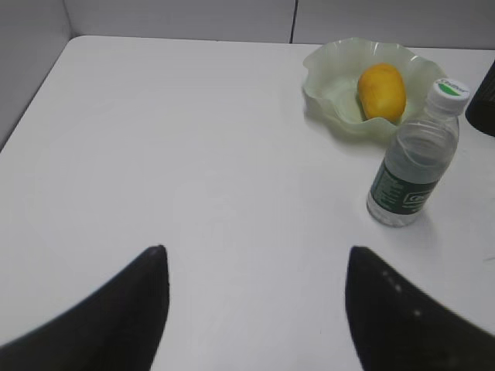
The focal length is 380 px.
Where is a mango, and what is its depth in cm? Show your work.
Pixel: (380, 84)
Endpoints: (358, 92), (405, 92)
Apparent span = 405 - 358 = 47 px
Physical span: about 6.3 cm
Depth = focal length * physical span / apparent span = 380 * 6.3 / 47 = 50.9 cm
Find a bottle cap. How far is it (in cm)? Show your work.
Pixel: (447, 94)
Endpoints: (442, 110), (455, 80)
Apparent span = sqrt((455 - 442)^2 + (110 - 80)^2) = 33 px
Physical span: about 2.9 cm
Depth = focal length * physical span / apparent span = 380 * 2.9 / 33 = 33.4 cm
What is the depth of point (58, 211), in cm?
41.4
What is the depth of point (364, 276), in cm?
10.1
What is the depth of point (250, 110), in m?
0.55
